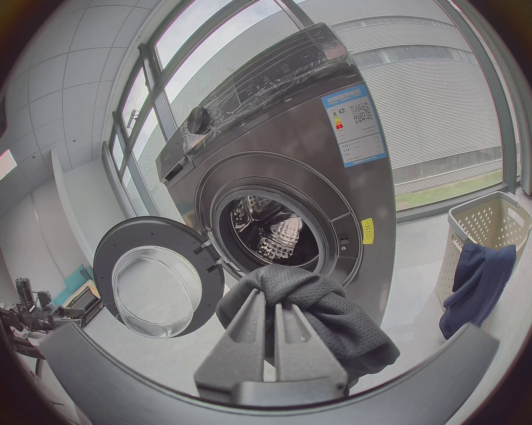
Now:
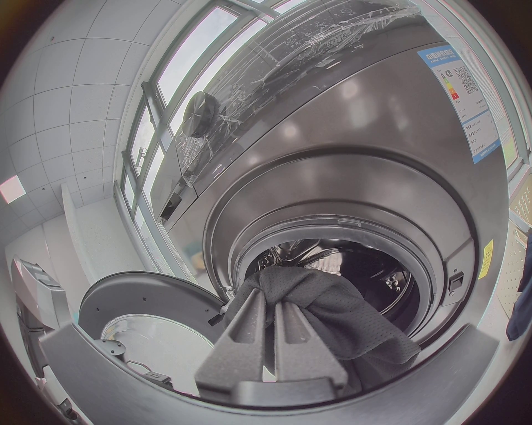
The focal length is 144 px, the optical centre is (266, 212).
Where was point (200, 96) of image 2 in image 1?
[199, 109]
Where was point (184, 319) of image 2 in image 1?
[178, 249]
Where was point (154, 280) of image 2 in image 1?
[159, 221]
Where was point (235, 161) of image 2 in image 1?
[217, 151]
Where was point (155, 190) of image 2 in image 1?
[159, 159]
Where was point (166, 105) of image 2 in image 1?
[162, 69]
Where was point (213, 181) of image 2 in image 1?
[205, 160]
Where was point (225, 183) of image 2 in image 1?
[211, 162]
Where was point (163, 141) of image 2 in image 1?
[157, 104]
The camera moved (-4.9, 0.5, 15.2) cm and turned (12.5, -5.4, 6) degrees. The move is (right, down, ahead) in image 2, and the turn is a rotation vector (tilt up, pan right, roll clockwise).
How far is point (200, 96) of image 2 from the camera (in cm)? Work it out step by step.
Match in image 1: (199, 109)
Lens distortion: too large to triangulate
Estimated depth ≈ 13.7 cm
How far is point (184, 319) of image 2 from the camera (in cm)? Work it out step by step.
Match in image 1: (178, 249)
Lens distortion: too large to triangulate
Estimated depth ≈ 22.1 cm
